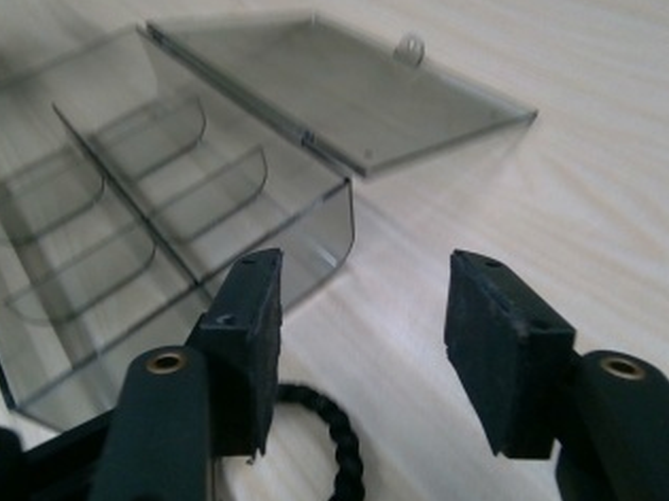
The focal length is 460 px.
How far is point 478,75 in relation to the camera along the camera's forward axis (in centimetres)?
26.8

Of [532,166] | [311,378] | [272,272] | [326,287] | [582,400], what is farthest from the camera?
[532,166]

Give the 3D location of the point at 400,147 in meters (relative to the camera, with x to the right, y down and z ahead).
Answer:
(0.033, -0.053, 0.237)

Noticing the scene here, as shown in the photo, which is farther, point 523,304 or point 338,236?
point 338,236

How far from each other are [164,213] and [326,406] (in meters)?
0.127

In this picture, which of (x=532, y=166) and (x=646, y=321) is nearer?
(x=646, y=321)

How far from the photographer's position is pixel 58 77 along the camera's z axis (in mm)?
239

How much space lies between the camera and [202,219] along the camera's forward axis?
0.219m

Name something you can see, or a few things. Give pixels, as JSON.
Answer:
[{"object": "hair tie", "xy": [332, 436]}]

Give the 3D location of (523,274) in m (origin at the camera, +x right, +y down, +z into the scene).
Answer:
(0.074, 0.010, 0.184)

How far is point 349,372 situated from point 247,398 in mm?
99

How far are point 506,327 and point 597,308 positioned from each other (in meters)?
0.121

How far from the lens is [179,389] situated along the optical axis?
0.061 metres

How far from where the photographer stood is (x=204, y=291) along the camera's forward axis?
0.468ft

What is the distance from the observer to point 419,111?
0.832ft

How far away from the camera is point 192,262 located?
20.4 cm

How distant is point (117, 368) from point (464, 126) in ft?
0.647

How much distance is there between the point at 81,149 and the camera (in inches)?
10.14
